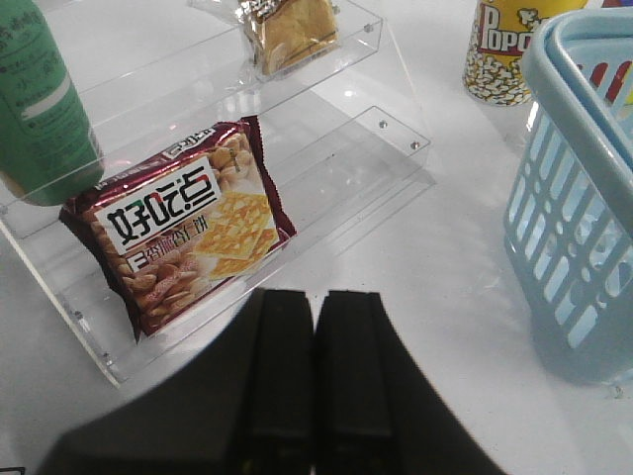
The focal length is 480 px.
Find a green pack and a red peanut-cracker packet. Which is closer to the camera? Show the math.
Green pack: pixel (40, 110), depth ≈ 28.0 cm
Red peanut-cracker packet: pixel (183, 228), depth ≈ 33.6 cm
Depths: 28.0 < 33.6
Closer to the camera: green pack
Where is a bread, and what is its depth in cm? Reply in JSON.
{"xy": [292, 34], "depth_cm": 40.1}
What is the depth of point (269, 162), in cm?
50.2
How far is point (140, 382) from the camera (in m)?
0.354
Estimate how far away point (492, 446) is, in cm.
32.9
